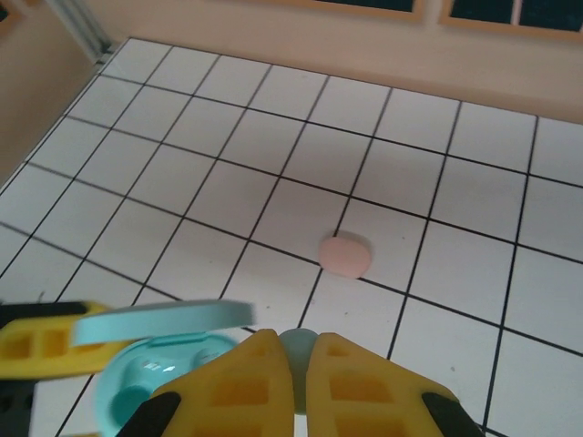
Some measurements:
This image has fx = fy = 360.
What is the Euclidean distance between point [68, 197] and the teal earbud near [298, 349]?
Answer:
Around 55.6 cm.
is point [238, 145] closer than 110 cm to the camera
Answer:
Yes.
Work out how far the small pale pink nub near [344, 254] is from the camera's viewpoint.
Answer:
Maybe 42.1 cm.
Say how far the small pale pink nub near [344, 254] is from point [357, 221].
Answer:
Estimated: 5.1 cm.
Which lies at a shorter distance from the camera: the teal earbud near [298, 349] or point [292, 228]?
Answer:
Pretty sure it's the teal earbud near [298, 349].
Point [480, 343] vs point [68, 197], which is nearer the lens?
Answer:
Point [480, 343] is nearer.
